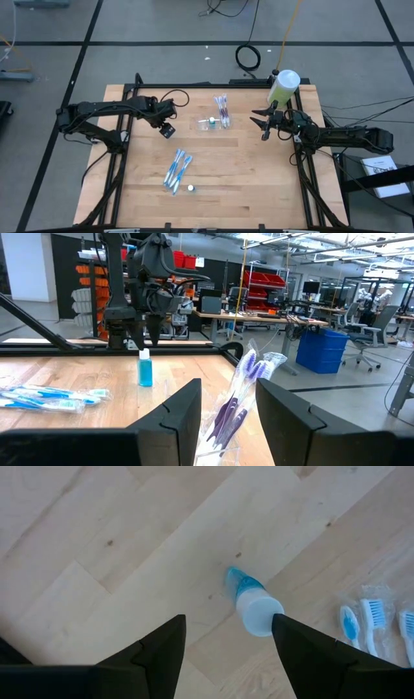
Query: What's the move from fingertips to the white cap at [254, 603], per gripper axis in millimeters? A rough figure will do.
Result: Right: 16 mm / up: 3 mm / forward: 15 mm
